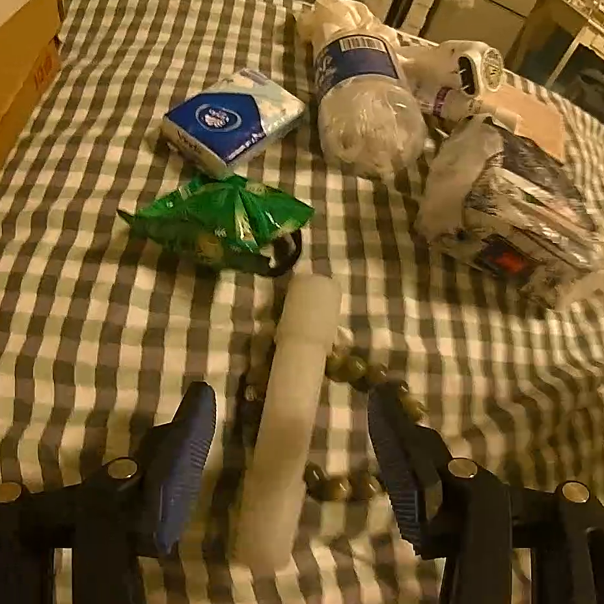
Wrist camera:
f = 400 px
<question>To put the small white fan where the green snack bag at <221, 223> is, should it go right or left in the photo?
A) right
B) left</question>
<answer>B</answer>
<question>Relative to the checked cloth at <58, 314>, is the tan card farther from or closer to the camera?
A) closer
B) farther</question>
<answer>B</answer>
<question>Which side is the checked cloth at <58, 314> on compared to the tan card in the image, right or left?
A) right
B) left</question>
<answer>B</answer>
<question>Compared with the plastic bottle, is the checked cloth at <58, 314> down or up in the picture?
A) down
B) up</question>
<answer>A</answer>
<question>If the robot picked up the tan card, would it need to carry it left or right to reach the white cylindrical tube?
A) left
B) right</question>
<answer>A</answer>
